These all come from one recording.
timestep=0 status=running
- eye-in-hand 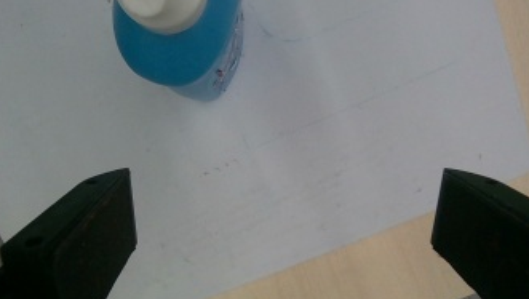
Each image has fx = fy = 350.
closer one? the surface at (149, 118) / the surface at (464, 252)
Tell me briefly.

The closer one is the surface at (464, 252).

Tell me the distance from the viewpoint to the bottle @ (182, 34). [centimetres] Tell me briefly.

Its depth is about 14.5 centimetres.

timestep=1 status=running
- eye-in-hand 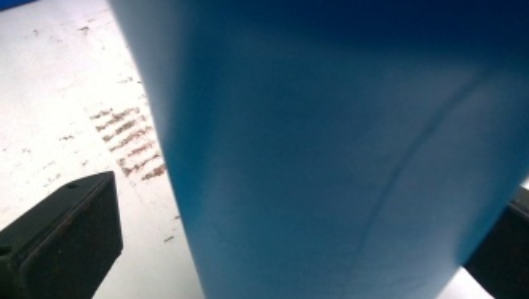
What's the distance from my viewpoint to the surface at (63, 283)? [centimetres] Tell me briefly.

Looks like 6.6 centimetres.

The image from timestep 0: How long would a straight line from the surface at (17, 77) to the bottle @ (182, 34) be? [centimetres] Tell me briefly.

About 24.3 centimetres.

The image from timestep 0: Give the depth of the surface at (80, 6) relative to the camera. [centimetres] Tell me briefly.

Somewhere near 29.7 centimetres.

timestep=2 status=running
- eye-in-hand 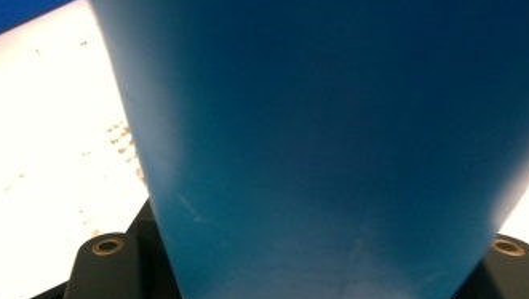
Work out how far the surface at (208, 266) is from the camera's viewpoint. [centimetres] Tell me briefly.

The depth is 5.9 centimetres.

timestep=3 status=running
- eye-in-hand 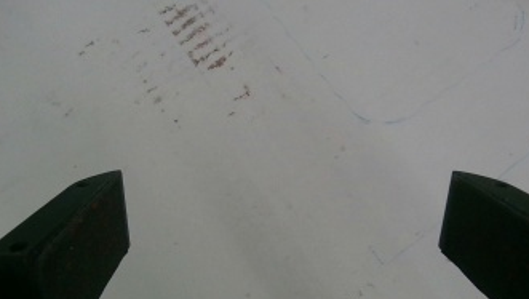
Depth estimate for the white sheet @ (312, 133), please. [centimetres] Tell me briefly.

The camera is 25.8 centimetres from the white sheet @ (312, 133).

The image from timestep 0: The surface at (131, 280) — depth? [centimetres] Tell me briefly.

Maybe 32.9 centimetres.

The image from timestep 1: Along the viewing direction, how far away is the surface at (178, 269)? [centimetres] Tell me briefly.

About 16.1 centimetres.

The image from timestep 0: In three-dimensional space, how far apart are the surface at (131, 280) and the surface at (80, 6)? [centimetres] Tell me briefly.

I'd say 25.6 centimetres.

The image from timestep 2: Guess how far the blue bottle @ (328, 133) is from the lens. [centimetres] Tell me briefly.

Roughly 3.9 centimetres.

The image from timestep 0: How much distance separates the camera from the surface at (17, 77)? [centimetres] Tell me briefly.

The surface at (17, 77) sits about 30.0 centimetres away.

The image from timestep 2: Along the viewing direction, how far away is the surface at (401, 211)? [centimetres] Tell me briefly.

Around 4.7 centimetres.

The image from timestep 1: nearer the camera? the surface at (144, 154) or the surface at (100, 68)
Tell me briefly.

Going with the surface at (144, 154).

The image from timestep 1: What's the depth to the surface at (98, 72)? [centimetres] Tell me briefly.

The depth is 25.8 centimetres.

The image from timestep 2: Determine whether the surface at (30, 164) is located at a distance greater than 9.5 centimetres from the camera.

Yep

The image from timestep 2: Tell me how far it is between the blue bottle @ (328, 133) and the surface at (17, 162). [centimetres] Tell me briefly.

Straight line: 26.1 centimetres.

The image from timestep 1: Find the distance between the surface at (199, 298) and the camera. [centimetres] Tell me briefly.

It's roughly 15.2 centimetres from the lens.

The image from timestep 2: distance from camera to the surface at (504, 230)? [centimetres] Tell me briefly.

About 18.8 centimetres from the camera.

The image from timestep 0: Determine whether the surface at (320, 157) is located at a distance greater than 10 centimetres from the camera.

Yep

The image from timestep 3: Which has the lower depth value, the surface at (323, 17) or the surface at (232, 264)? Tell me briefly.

The nearer one is the surface at (232, 264).

